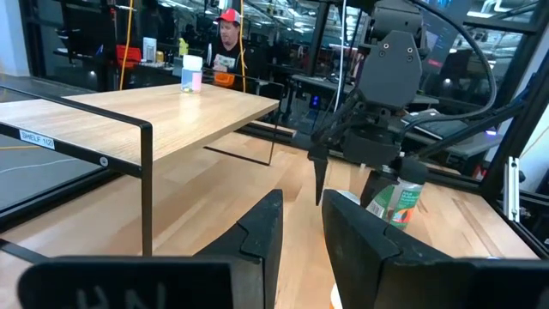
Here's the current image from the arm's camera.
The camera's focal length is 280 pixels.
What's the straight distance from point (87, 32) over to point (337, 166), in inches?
approx. 87.6 in

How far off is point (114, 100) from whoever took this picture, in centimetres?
approx. 37.5 cm

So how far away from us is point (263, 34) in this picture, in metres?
approx. 2.804 m

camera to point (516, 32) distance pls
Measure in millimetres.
approx. 2525 mm

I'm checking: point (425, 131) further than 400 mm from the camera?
yes

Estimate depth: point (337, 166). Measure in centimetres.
approx. 72.8 cm

